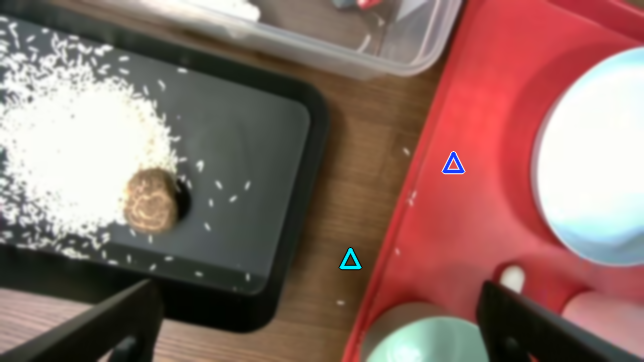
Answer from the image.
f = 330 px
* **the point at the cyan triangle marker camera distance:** 11.1in
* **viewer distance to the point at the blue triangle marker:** 10.9in
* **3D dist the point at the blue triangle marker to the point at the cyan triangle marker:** 4.7in
